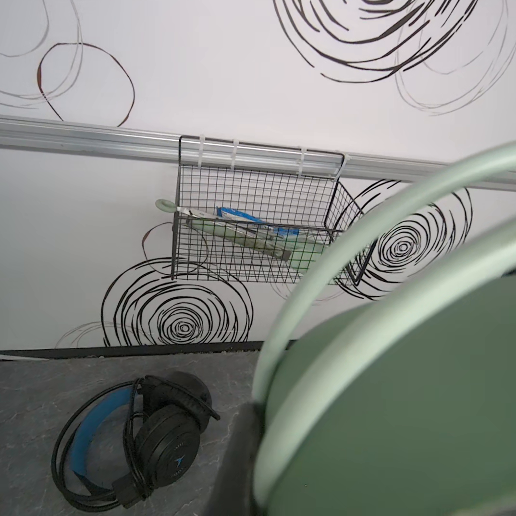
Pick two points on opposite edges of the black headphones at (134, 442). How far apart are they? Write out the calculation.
True span ≈ 17.7 cm
Edges: (104, 390), (160, 487)
Apparent span = √((160 - 104)² + (487 - 390)²) = 112 px
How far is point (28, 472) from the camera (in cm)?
47.1
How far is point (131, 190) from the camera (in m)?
0.539
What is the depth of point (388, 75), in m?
0.502
